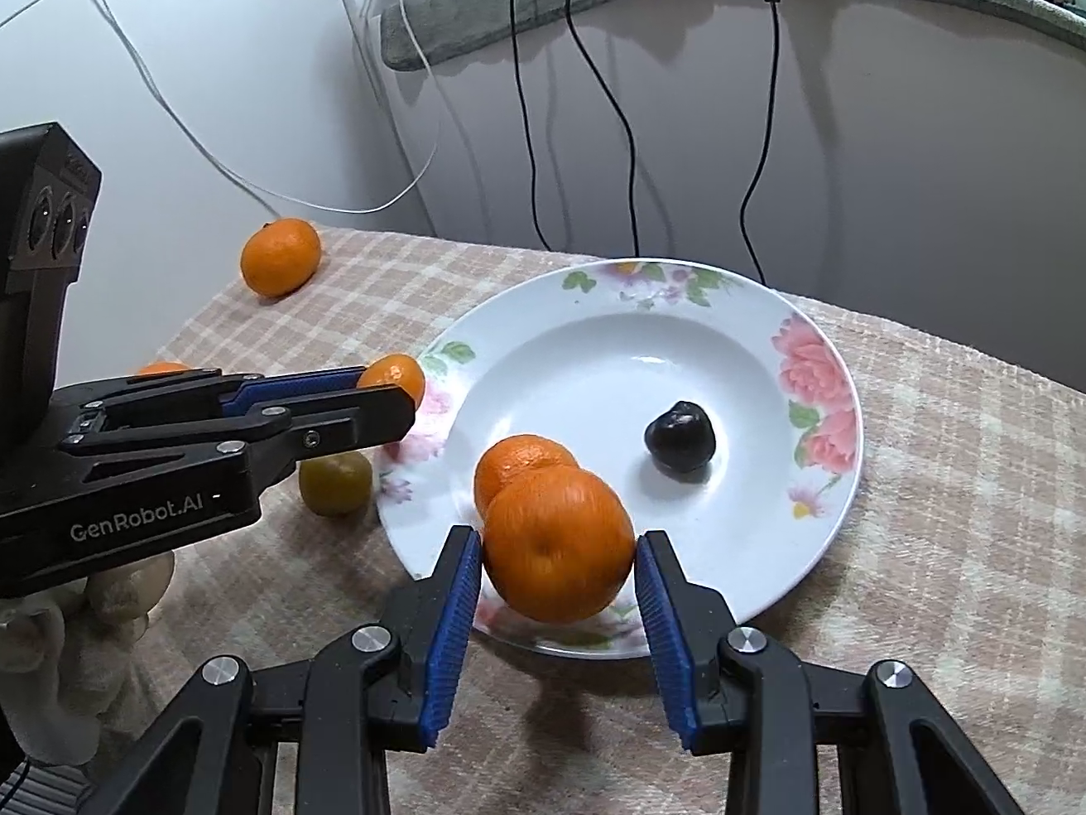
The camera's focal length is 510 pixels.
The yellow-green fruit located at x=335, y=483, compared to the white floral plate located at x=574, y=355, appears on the left side in the image.
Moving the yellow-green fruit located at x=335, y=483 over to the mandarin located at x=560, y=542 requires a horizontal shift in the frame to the right.
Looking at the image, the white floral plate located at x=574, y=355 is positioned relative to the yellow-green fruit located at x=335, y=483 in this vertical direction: up.
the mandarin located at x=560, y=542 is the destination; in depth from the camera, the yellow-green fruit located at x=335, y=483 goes closer
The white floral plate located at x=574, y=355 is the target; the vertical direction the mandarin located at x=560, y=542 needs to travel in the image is up.
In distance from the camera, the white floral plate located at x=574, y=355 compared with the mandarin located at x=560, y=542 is farther.
